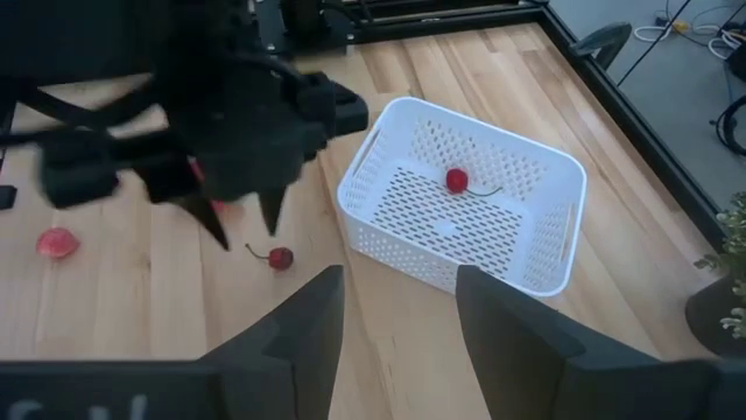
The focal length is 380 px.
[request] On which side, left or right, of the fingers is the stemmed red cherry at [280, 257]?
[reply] left
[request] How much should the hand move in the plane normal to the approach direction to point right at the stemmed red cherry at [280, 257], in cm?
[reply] 9.5 cm to the left; 10.8 cm down
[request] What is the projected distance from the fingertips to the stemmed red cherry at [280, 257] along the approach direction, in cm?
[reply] 22.2 cm
